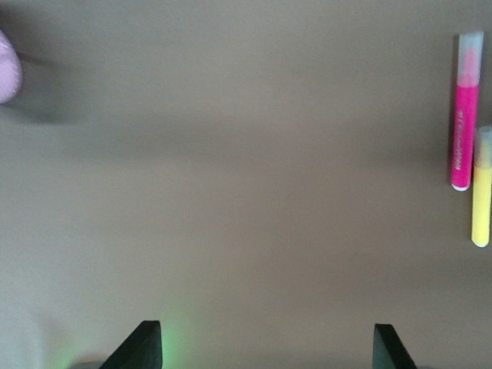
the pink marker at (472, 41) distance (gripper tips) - 24.3 centimetres
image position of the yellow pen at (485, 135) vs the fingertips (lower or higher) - higher
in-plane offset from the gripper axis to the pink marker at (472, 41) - 13.8 centimetres right, then 17.1 centimetres up
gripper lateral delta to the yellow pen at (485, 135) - 16.8 centimetres right
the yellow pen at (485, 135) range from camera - 29.1 centimetres
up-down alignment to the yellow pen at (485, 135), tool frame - 11.0 centimetres up
